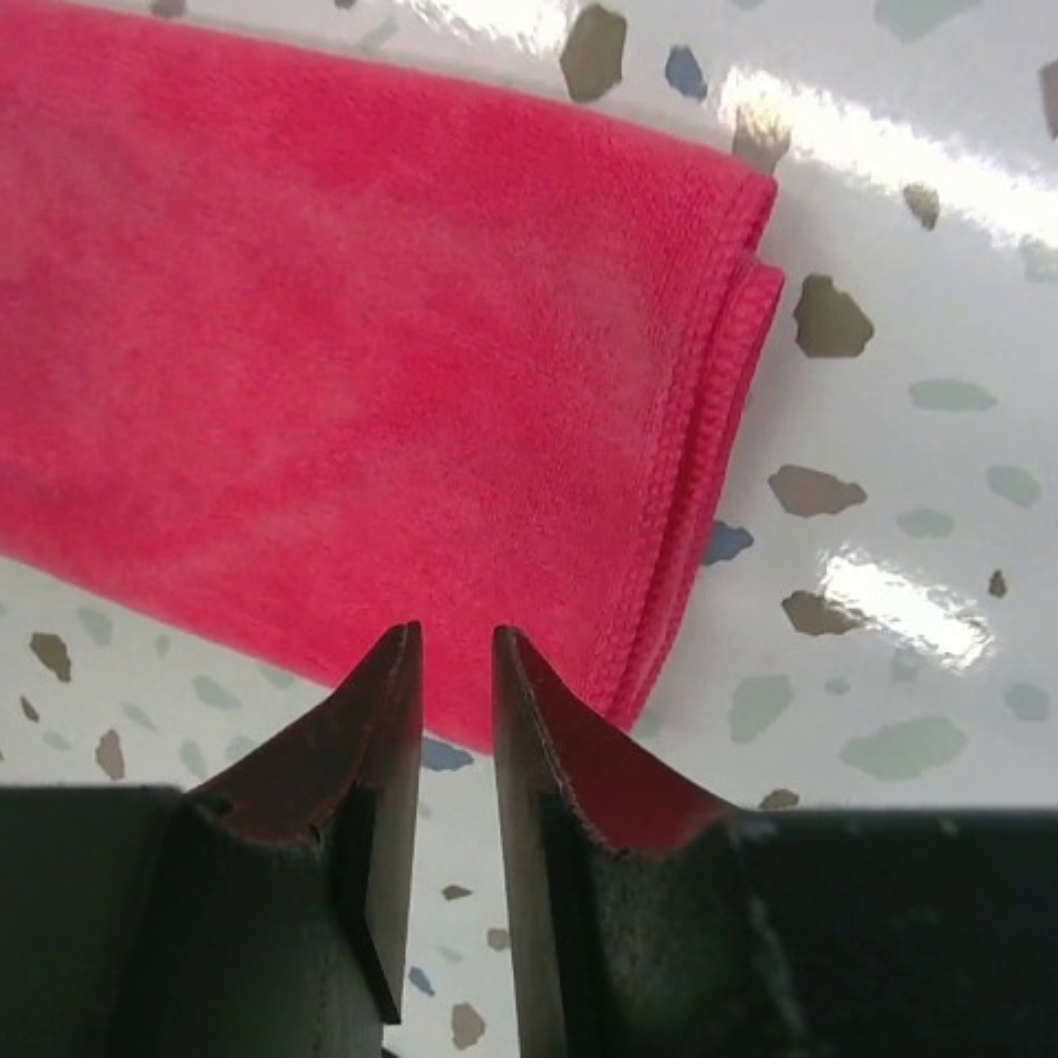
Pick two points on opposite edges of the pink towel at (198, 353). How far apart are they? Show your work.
True size ~ 15.3 cm
Edge pixels: (126, 602), (288, 50)
Size in the image = sqrt((288 - 126)**2 + (602 - 50)**2) = 575 px
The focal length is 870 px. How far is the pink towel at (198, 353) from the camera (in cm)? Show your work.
Distance from the camera = focal length * true size / size in the image = 870 * 15.3 / 575 = 23.1 cm
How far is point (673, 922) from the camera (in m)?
0.037
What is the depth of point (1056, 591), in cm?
19.1
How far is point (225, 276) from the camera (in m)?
0.214
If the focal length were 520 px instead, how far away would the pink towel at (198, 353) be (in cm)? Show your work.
Distance from the camera = focal length * true size / size in the image = 520 * 15.3 / 575 = 13.8 cm
